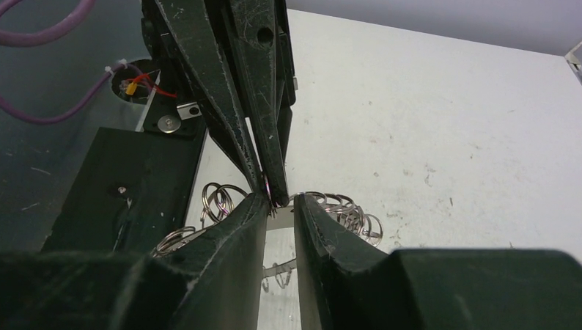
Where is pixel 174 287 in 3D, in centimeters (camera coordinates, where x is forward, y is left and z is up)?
(4.1, 1.5, -1.6)

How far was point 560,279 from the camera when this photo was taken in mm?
33

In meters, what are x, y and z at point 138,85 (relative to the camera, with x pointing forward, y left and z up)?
(0.450, 0.219, 0.114)

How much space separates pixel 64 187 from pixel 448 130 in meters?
0.549

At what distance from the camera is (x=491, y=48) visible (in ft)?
2.202

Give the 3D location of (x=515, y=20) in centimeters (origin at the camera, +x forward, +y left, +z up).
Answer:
(67.5, -47.8, 30.8)

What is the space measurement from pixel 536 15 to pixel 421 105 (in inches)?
15.11

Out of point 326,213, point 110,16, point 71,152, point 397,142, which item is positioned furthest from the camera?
point 110,16

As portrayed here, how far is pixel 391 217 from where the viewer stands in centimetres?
41.5

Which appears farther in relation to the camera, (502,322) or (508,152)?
(508,152)

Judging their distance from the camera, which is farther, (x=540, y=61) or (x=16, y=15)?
(x=540, y=61)

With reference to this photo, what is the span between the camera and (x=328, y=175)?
434 mm

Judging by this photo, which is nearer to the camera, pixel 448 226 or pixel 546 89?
pixel 448 226

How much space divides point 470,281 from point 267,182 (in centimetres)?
12.5

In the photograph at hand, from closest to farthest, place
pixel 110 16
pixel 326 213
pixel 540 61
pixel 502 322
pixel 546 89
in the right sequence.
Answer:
pixel 502 322 → pixel 326 213 → pixel 110 16 → pixel 546 89 → pixel 540 61

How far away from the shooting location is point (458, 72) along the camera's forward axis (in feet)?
1.989

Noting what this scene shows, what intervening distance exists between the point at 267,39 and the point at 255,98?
0.097 feet

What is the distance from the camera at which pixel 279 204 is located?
0.153m

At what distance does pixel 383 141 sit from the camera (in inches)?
18.96

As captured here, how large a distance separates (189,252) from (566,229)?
55.9 cm

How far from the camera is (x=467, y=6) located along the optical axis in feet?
2.155

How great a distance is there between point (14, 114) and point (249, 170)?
0.429 meters

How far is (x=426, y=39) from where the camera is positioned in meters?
0.652
